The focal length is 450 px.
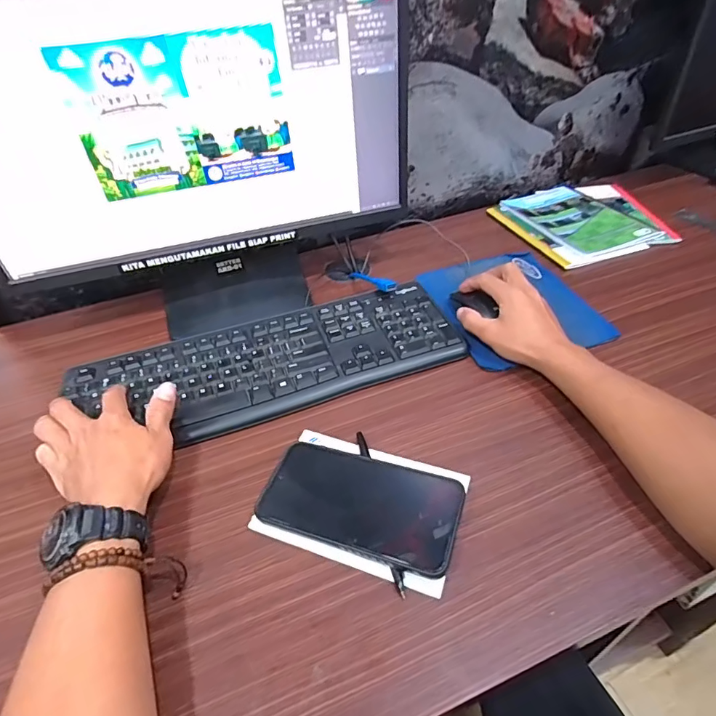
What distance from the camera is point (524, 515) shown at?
36.4 centimetres

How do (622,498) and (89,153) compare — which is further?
(89,153)

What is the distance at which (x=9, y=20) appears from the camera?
396 mm

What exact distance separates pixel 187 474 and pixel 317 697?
0.716 ft

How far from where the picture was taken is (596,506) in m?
0.37

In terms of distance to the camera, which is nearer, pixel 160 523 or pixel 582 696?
pixel 160 523

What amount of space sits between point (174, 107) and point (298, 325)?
0.849 ft

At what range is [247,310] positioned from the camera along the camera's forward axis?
0.59 meters

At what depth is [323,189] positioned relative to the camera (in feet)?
1.86

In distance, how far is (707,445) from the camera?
32.4 cm

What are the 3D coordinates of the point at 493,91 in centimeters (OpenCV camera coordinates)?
(20.6, -40.5, 69.0)

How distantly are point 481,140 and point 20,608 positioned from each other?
81.8 centimetres

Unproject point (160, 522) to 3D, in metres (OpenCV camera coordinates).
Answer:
(-0.170, 0.142, 0.381)

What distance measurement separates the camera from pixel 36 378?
56.0cm

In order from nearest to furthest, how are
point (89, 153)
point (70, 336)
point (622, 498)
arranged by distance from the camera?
point (622, 498) → point (89, 153) → point (70, 336)

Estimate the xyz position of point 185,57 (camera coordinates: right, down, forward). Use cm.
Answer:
(-17.0, -29.5, 44.8)

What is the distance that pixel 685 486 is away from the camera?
32.5cm

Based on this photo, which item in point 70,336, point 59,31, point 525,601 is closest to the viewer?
point 525,601

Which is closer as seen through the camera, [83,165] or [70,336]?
[83,165]

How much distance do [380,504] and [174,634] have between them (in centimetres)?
17.4

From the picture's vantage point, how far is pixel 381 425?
1.438 feet

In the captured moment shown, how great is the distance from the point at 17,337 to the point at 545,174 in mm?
900

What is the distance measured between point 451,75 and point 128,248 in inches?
20.24
